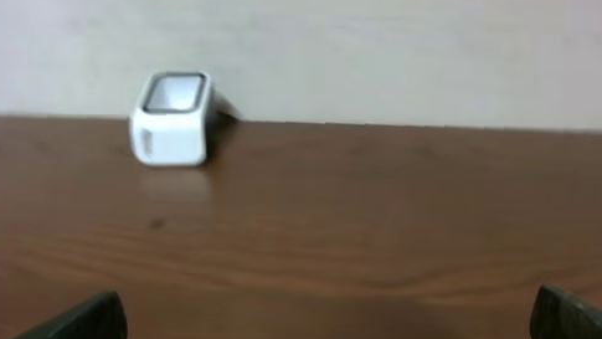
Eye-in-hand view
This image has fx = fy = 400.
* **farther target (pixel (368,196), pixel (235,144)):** pixel (235,144)
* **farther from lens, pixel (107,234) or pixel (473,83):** pixel (473,83)
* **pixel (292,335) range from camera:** 11.4 inches
